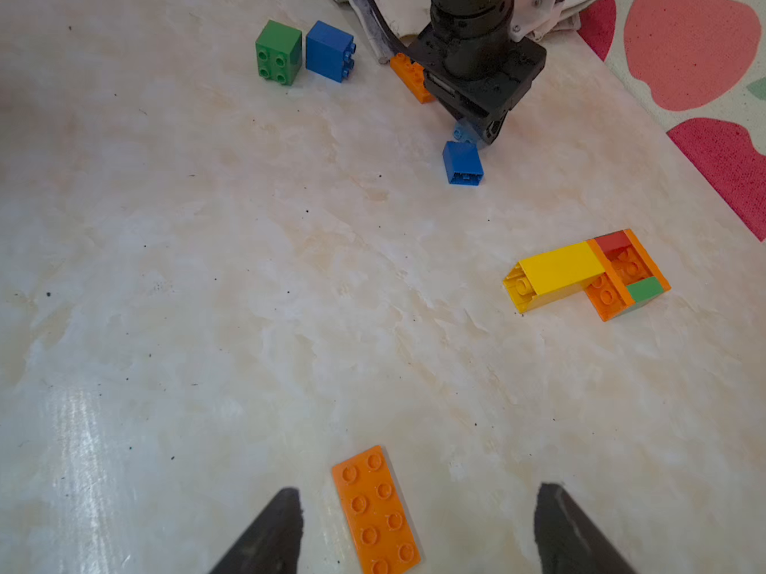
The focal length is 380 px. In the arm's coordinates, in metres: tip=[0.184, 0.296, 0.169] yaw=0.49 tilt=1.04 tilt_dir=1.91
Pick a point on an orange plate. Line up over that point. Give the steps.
Orange plate: at (376, 518)
Where the gripper would land: (349, 531)
Error right in the image ≈ 0.015 m
Error up in the image ≈ 0.007 m
Image right, in the arm's axes = (cos(yaw), sin(yaw)) = (cos(0.49), sin(0.49)) = (0.882, 0.471)
Image up, in the arm's axes = (-sin(yaw), cos(yaw)) = (-0.471, 0.882)
Move = error right × image right + error up × image up = 0.015 × (0.882, 0.471) + 0.007 × (-0.471, 0.882) = (0.010, 0.013) m
Target = tip + move = (0.184, 0.296) + (0.010, 0.013) = (0.194, 0.309) m
Distance to move = √(0.010² + 0.013²) = 0.016 m
Lined up already (within 0.02 m)? 0.016 < 0.02, so yes
